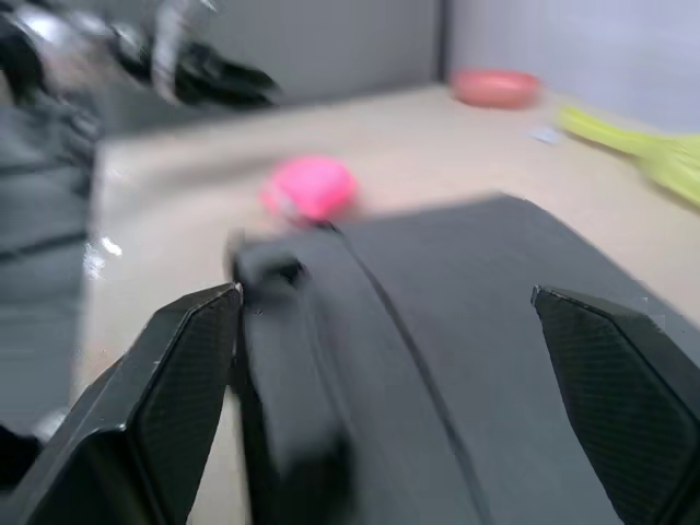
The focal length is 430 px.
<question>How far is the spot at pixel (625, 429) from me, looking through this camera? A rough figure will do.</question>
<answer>about 7cm</answer>
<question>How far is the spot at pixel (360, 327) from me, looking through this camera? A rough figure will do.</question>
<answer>about 26cm</answer>
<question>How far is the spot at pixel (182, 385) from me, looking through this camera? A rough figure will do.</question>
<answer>about 7cm</answer>
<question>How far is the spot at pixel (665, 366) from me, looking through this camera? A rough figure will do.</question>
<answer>about 6cm</answer>
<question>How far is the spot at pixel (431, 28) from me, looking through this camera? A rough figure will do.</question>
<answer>about 86cm</answer>
